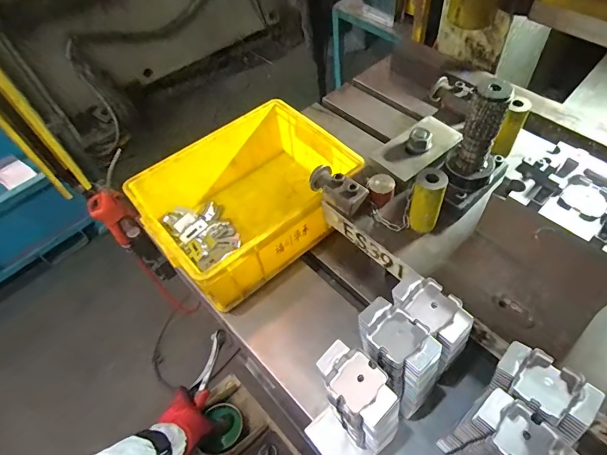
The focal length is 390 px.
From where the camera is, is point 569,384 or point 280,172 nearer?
point 569,384

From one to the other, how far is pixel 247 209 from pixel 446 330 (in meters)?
0.49

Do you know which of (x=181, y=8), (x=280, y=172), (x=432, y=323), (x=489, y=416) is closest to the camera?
(x=489, y=416)

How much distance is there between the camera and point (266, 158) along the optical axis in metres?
0.85

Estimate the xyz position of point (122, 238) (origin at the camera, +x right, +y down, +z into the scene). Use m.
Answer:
(-0.369, 0.022, 0.833)

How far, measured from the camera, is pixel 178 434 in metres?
0.54

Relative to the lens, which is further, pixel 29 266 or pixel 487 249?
pixel 29 266

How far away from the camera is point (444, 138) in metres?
0.64

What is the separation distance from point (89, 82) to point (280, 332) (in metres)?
2.10

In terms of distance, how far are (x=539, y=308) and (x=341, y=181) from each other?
1.041 ft

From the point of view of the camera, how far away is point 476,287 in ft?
1.66

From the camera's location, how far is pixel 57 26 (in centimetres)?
190.7

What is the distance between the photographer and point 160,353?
174.4cm

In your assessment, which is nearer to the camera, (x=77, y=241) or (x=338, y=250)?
(x=338, y=250)

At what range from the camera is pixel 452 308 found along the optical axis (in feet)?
1.45

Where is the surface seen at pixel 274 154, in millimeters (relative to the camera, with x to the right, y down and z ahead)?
(-61, -159, 862)

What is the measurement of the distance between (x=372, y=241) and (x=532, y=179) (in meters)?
0.23

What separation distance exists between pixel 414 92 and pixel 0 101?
0.85 m

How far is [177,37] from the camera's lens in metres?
2.57

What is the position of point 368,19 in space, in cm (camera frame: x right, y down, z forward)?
(24.4, -77.6, 144.8)

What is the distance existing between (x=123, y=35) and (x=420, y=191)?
91.79 inches

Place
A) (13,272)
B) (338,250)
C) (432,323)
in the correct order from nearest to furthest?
(432,323) < (338,250) < (13,272)

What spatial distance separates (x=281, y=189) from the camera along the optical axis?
0.81m
